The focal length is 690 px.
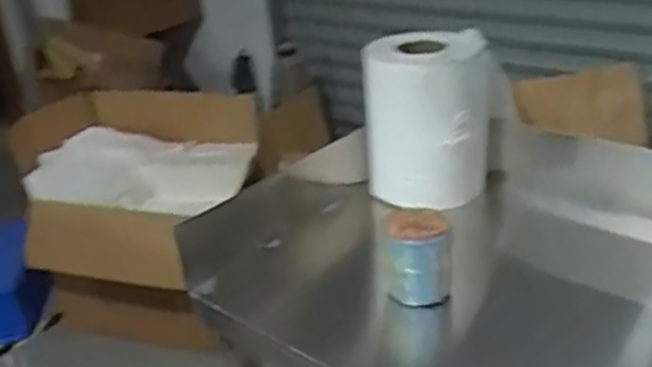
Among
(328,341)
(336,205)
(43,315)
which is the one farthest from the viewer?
(43,315)

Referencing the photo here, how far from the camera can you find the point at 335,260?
4.046ft

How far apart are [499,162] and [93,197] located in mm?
1662

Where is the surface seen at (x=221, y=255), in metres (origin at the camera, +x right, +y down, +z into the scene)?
(-0.152, 0.105, 1.002)

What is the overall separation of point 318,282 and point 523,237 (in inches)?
14.88

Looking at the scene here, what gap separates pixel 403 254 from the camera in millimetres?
820

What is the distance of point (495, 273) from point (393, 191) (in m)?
0.231

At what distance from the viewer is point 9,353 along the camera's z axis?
227.5 centimetres

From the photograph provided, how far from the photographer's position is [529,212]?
3.564ft

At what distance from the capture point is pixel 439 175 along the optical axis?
1.048 m

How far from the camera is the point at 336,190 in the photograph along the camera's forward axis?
3.592 ft

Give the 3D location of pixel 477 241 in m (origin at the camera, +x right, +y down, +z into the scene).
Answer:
(0.246, 0.094, 1.119)

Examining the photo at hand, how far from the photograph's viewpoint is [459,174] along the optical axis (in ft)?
3.497

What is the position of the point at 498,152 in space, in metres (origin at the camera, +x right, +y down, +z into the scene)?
(0.270, -0.048, 1.079)

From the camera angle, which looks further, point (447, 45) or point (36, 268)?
point (36, 268)

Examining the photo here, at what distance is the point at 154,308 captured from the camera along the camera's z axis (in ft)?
7.143

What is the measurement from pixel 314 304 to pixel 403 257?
1.678 feet

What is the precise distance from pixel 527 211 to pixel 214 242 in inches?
19.33

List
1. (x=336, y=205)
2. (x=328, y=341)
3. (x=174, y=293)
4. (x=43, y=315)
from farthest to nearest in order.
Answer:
(x=43, y=315) > (x=174, y=293) > (x=328, y=341) > (x=336, y=205)

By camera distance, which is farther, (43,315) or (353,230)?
(43,315)

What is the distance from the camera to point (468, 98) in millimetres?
976

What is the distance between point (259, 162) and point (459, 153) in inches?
41.87
